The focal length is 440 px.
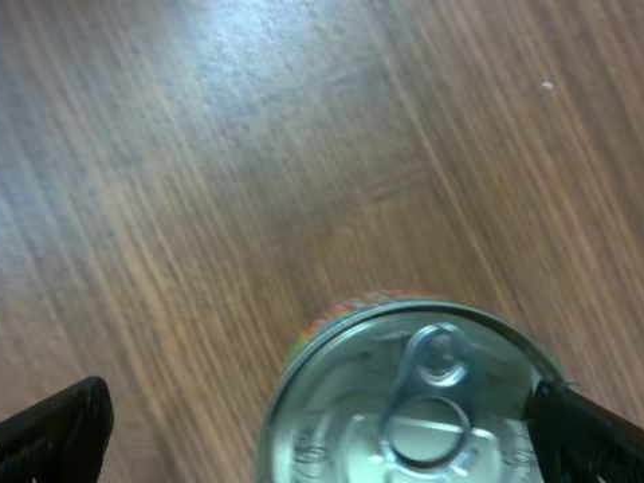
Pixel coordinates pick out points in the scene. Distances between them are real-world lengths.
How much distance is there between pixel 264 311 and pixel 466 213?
6.6cm

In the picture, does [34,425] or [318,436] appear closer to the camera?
[34,425]

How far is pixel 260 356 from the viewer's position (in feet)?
0.423

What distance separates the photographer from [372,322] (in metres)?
0.103

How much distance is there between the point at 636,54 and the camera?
130 mm

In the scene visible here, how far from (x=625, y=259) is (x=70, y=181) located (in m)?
0.167

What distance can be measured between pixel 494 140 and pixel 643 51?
53 mm

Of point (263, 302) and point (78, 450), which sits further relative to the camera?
point (263, 302)

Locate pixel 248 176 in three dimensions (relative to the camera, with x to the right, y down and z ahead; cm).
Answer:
(-2.1, -1.9, 12.8)

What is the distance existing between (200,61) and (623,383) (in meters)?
0.159

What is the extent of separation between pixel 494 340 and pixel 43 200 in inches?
5.11

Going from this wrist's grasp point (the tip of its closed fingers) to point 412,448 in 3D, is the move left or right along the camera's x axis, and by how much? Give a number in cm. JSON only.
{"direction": "right", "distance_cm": 2.1}

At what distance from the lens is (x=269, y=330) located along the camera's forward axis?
12.9cm

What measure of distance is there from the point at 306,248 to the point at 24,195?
85 mm

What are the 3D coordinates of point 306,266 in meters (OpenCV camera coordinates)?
(-0.005, 0.007, 0.129)

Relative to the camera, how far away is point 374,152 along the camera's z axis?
129 mm

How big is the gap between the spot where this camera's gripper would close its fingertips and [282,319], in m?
0.038

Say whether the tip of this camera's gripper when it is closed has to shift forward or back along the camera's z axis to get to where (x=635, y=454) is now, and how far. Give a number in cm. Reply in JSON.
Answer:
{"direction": "back", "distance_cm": 3.0}

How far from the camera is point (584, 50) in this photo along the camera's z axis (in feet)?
0.424

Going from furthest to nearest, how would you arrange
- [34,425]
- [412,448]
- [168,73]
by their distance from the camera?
[168,73] → [412,448] → [34,425]

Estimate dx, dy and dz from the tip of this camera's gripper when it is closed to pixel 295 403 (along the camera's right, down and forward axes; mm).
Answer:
(-6, 4, 10)

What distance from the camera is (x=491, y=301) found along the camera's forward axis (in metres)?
0.130

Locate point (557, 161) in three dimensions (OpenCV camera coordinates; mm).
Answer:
(70, -24, 130)

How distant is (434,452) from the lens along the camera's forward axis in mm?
101

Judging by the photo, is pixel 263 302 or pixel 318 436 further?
pixel 263 302

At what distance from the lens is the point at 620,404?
131 millimetres

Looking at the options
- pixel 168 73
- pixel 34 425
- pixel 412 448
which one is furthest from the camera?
pixel 168 73
